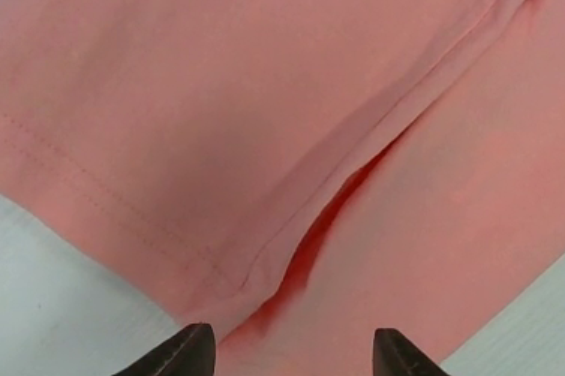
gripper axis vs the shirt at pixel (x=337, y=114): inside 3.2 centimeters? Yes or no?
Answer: Yes.
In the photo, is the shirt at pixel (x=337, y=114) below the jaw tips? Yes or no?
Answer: No.
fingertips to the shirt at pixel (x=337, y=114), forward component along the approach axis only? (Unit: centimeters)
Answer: That'd be 9.9 centimeters.
